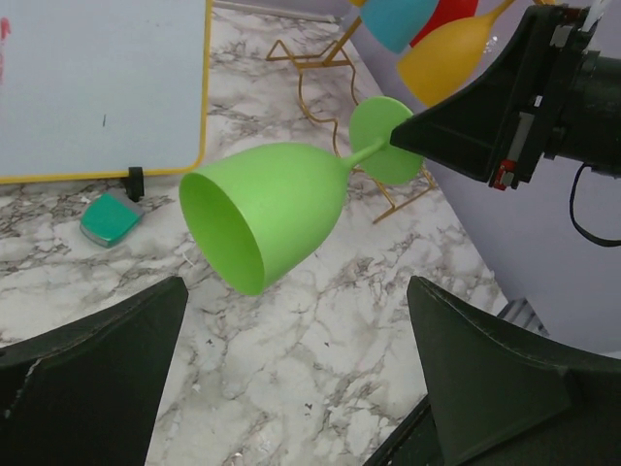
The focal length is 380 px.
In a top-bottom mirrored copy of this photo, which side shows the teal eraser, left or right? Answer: Left
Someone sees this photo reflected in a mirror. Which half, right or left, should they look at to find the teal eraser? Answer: Right
